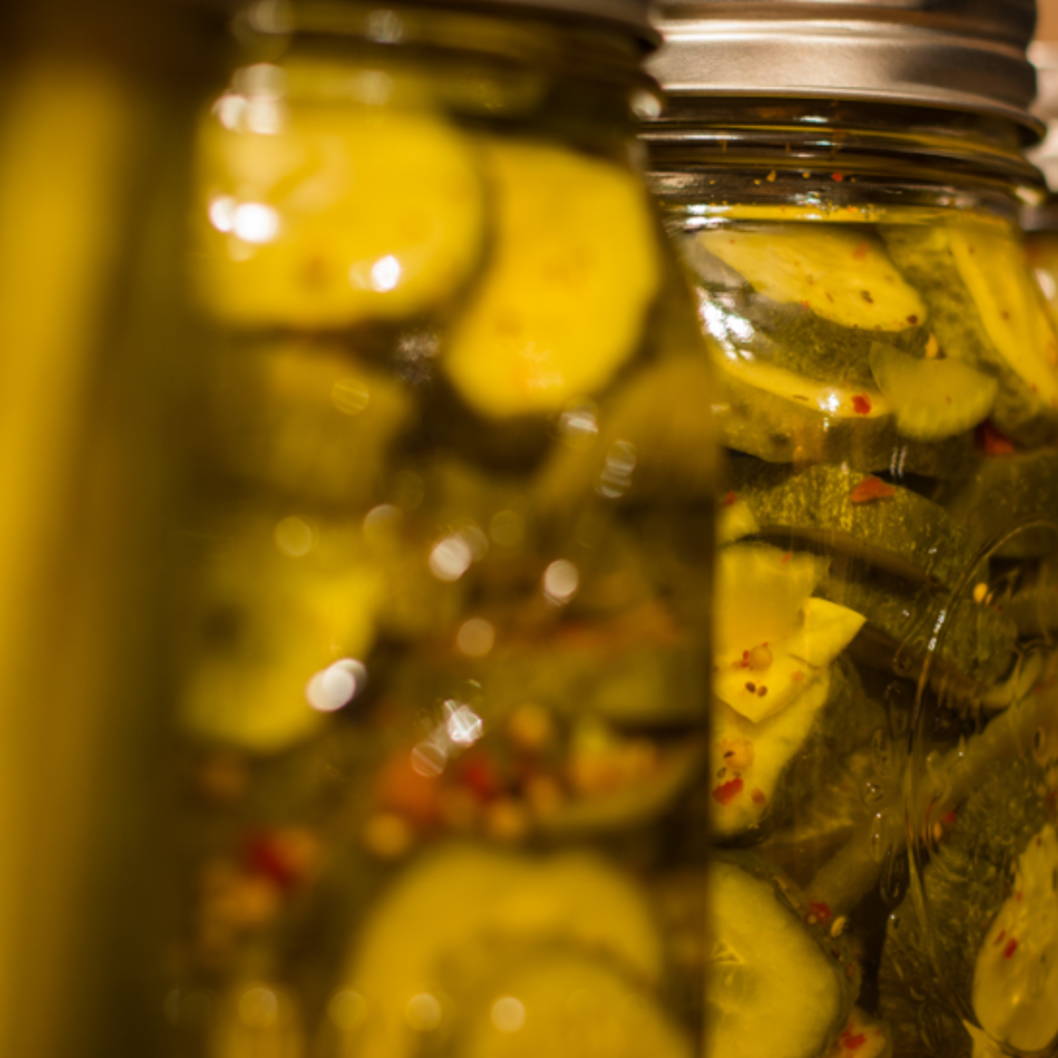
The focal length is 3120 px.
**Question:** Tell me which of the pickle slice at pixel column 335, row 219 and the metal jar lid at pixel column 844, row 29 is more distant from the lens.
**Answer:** metal jar lid

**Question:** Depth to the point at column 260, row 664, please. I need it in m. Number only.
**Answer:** 0.486

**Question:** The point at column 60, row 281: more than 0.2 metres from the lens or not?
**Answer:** Yes.

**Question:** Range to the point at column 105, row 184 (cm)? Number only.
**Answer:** 42.7

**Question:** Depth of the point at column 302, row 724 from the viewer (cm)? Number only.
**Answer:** 48.6

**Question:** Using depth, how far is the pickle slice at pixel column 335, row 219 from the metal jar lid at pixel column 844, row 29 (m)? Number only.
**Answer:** 0.136

